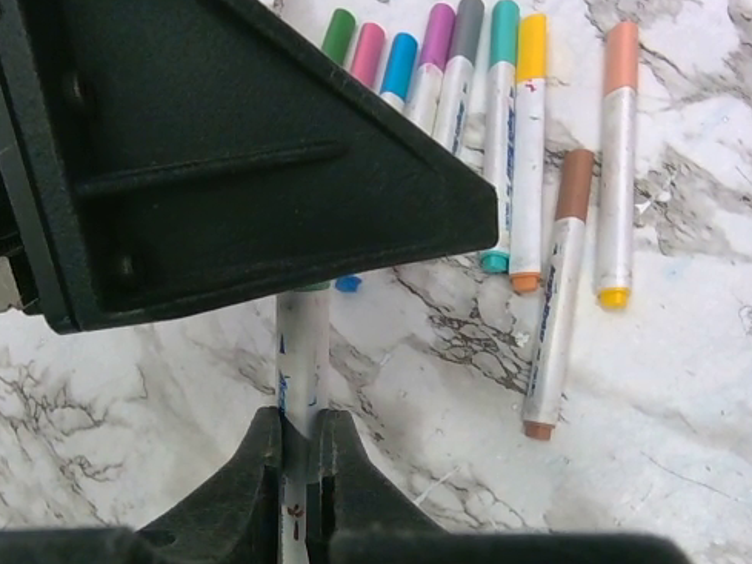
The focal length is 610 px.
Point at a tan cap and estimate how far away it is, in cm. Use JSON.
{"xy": [578, 162], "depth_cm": 25.3}
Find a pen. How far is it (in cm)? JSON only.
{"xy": [540, 412], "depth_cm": 24.2}
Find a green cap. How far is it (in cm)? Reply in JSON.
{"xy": [506, 11], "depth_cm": 26.8}
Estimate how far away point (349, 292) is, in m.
0.279
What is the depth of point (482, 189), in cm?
11.9
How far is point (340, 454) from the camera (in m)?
0.109
